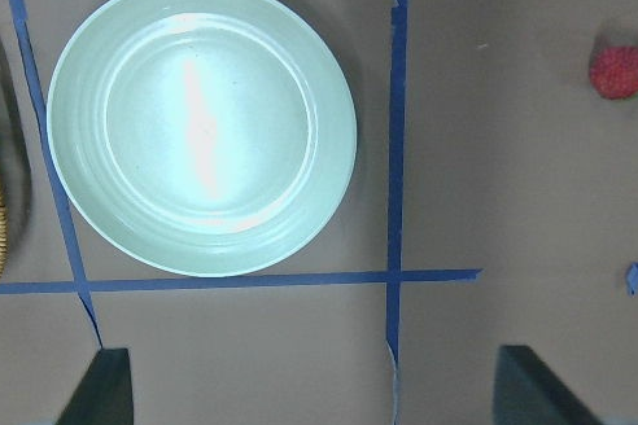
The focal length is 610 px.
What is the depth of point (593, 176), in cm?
40.3
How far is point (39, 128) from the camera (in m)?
0.415
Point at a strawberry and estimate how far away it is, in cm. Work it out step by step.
Location: (619, 71)
Edge pixels: (619, 47), (619, 99)
Size in pixels = 99 - 47 = 52 px
Physical size: about 3.0 cm
Depth = focal length * physical size / size in pixels = 610 * 3.0 / 52 = 35.2 cm
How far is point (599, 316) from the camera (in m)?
0.449
